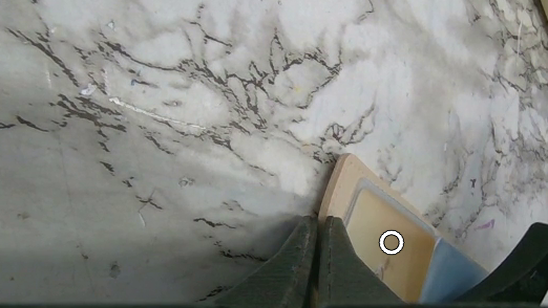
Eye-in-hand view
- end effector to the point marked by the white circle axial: 1.1 cm
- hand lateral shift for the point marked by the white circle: 2.6 cm right
